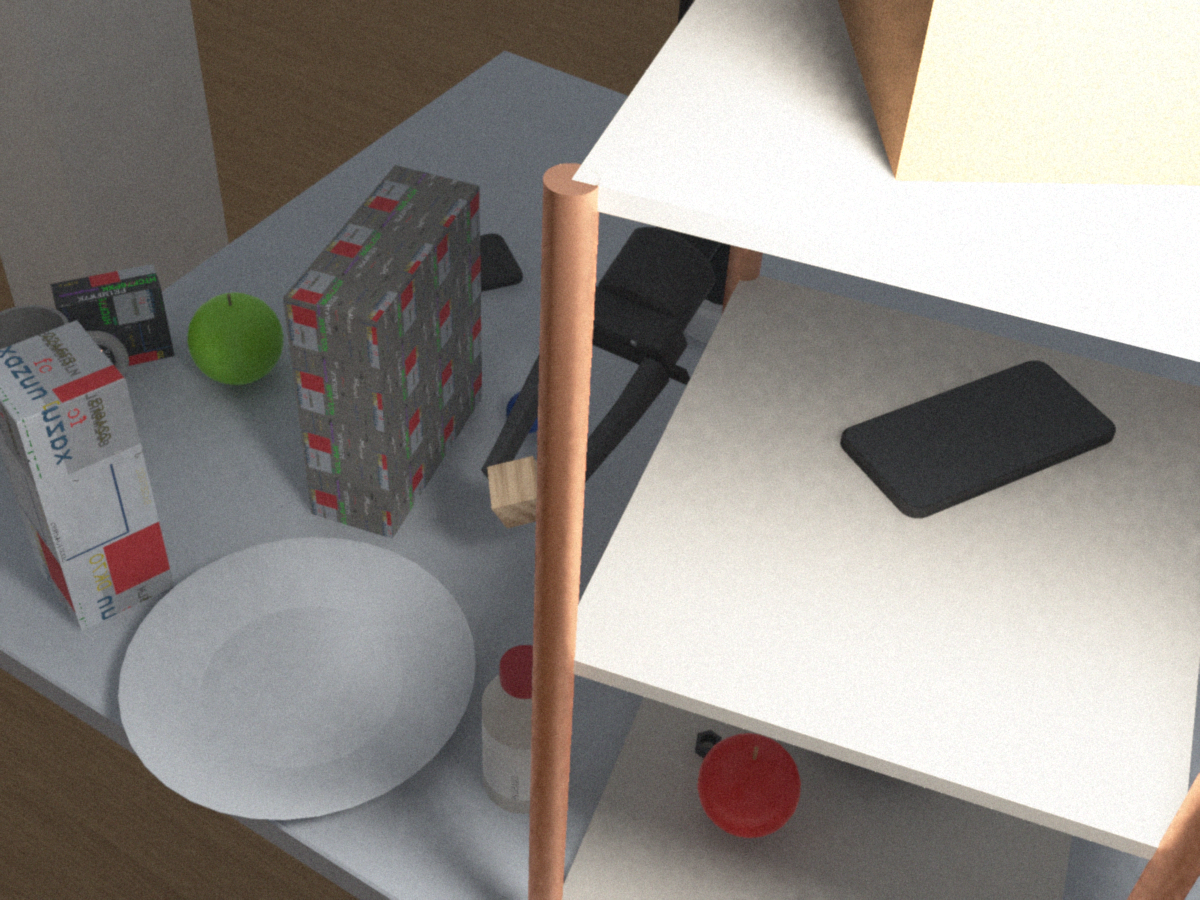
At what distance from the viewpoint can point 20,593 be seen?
1041mm

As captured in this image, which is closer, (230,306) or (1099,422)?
(1099,422)

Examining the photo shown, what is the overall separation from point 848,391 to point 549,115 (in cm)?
78.5

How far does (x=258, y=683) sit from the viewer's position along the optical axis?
0.990 m

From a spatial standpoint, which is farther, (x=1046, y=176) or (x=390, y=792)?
(x=390, y=792)

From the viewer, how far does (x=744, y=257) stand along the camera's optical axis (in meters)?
0.882

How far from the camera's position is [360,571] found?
1050mm

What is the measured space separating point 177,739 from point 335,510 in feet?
0.710

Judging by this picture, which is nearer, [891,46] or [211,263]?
[891,46]

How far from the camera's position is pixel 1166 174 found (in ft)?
1.689

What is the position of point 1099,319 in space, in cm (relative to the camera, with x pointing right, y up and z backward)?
(15.8, 4.1, -46.9)

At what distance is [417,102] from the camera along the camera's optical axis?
10.703 feet

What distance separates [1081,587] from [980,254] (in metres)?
0.299

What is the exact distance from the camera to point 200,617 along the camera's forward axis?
101.8 cm

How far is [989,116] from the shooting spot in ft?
1.627

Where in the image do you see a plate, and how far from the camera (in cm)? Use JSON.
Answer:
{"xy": [296, 678], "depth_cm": 99.4}

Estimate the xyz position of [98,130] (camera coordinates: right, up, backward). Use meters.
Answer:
(-0.785, 0.500, -2.326)

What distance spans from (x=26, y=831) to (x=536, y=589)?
5.055 feet
